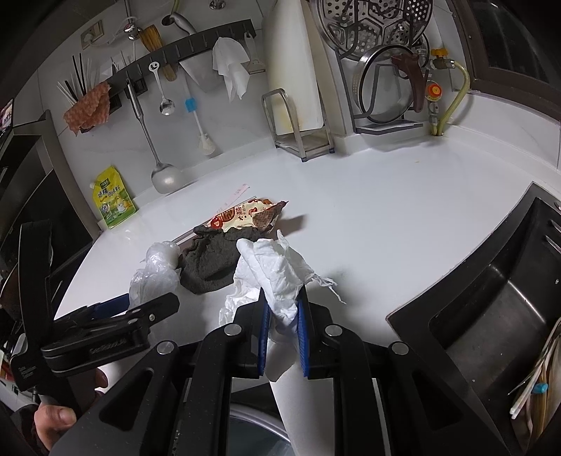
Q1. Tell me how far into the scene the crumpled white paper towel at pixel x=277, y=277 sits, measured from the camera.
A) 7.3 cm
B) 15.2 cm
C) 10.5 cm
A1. C)

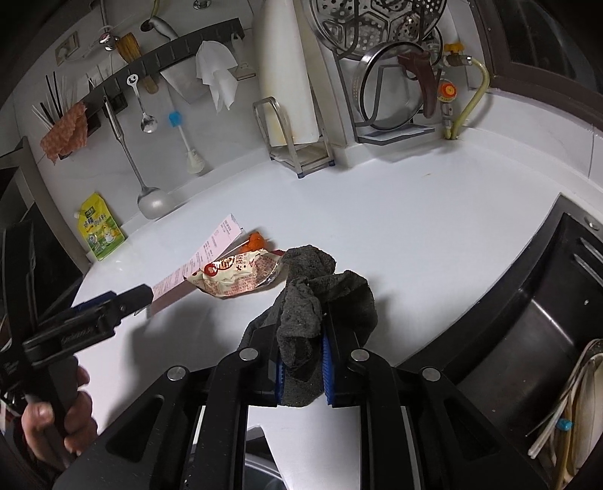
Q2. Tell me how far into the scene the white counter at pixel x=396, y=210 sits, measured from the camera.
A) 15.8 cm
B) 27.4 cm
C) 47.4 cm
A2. B)

